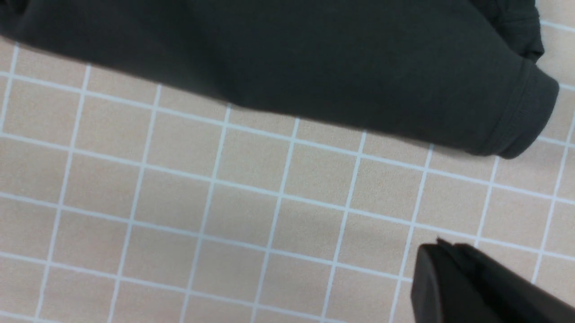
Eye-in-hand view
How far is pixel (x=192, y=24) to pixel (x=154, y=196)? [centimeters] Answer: Around 11.3 centimeters.
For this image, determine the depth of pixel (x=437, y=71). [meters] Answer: Around 0.245 meters.
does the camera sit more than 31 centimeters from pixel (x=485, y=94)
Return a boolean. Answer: False
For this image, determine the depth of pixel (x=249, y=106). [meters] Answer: Around 0.269 meters.
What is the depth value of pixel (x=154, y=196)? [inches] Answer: Around 10.7 inches.
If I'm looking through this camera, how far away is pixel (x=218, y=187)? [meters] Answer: Around 0.273 meters.
